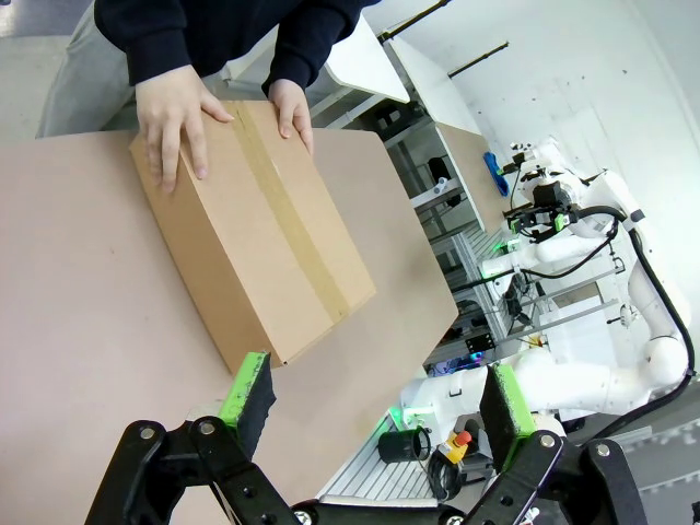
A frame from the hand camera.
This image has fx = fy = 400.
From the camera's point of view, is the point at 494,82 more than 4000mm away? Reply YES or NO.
NO
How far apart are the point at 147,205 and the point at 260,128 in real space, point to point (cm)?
Best guess: 20.0cm.
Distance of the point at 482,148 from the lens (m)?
Looks like 2.393m.
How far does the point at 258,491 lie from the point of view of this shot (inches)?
It's roughly 3.0in from the lens.
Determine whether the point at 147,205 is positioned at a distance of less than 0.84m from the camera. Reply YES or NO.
YES
